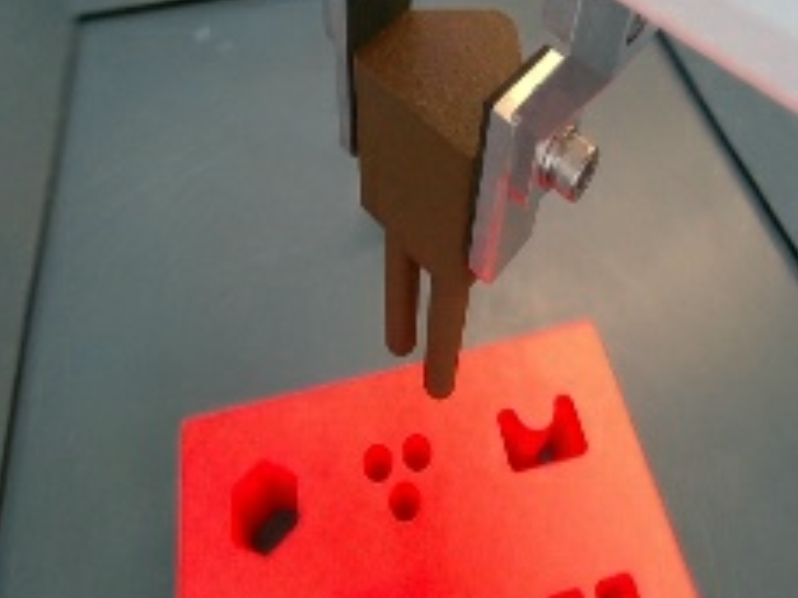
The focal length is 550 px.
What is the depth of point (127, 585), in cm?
29.6
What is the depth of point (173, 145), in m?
0.448
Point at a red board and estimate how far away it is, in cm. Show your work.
Location: (516, 522)
Edges: (183, 529), (670, 529)
Size in pixels = 670 - 183 = 487 px
Physical size ~ 23.1 cm
Depth = focal length * physical size / size in pixels = 550 * 23.1 / 487 = 26.1 cm
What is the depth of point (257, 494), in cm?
28.7
